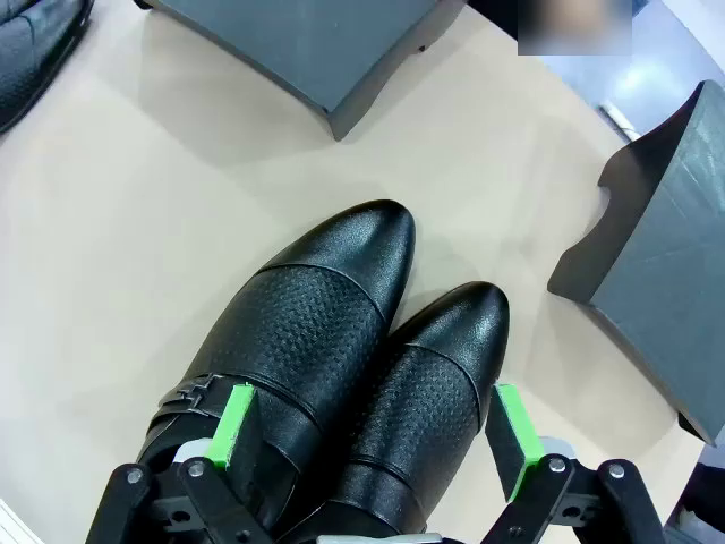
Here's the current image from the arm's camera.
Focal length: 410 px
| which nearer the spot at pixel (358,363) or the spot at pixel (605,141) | the spot at pixel (358,363) |
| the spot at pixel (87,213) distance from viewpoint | 24.6 cm |
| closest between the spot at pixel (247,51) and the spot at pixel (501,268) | the spot at pixel (247,51) |
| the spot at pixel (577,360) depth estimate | 29.1 cm |
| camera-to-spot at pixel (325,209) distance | 27.5 cm |
